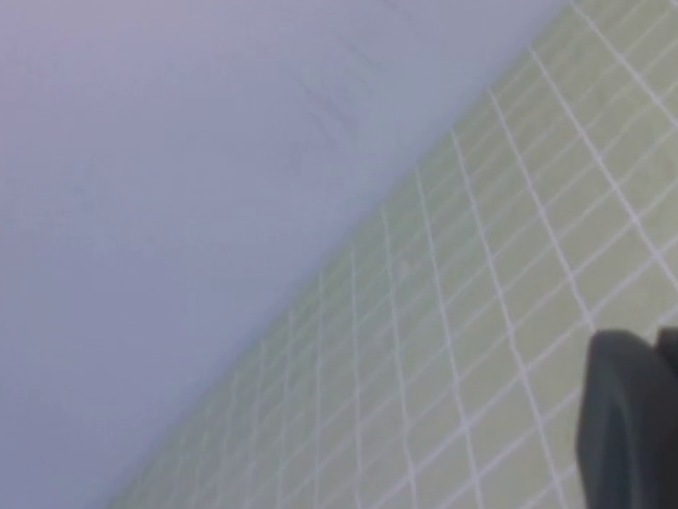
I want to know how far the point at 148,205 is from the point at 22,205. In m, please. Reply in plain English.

Measured point to point, the point at 148,205 and the point at 22,205 are 0.116 meters apart.

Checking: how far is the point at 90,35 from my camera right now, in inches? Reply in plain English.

The point at 90,35 sits 28.9 inches from the camera.

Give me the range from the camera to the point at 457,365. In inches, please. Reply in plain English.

Relative to the camera, the point at 457,365 sits at a depth of 24.0 inches.

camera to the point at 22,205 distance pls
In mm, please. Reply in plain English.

From the viewpoint of this photo, the point at 22,205 is 812 millimeters away.

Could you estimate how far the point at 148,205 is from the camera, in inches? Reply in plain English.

The depth of the point at 148,205 is 32.2 inches.

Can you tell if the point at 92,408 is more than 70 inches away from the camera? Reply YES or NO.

NO

